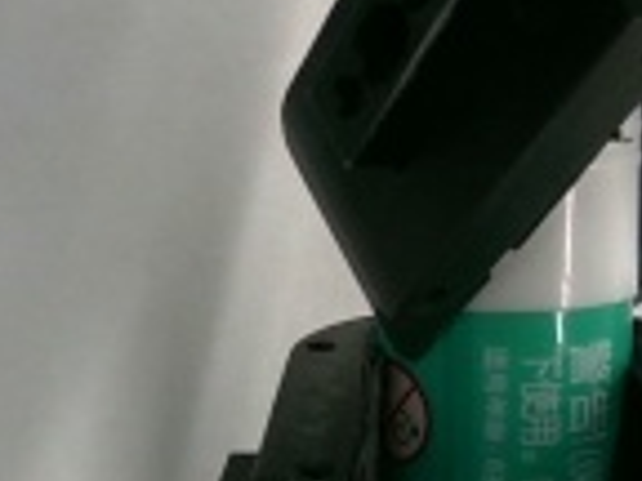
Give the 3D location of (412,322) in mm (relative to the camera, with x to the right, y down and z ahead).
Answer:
(7, 7, 77)

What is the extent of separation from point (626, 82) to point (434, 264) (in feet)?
0.063

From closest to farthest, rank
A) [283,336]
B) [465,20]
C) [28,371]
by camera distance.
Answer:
[465,20] < [28,371] < [283,336]

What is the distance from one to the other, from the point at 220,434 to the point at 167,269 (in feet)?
0.087

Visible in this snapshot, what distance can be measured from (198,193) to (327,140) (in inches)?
2.66

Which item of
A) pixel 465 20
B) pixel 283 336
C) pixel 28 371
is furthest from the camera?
pixel 283 336

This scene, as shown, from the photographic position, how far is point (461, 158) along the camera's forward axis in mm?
73

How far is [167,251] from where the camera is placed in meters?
0.146

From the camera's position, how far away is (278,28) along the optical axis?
15.9 centimetres

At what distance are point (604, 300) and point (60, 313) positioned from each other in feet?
0.277

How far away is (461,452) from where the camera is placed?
7.6 centimetres

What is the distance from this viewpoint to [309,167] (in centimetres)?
8.8

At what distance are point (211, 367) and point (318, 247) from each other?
0.089 ft

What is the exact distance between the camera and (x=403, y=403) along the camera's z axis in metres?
0.080

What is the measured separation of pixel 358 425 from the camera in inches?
3.01

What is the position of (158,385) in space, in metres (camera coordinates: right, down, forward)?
(-0.024, 0.022, 0.144)

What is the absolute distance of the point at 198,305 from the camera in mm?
148

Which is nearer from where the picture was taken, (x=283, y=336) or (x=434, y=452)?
(x=434, y=452)

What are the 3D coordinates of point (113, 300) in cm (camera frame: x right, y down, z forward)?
(-2.9, 0.9, 14.1)

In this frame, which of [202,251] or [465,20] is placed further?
[202,251]

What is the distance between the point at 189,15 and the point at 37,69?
0.081 feet

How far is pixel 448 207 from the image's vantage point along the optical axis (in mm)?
74
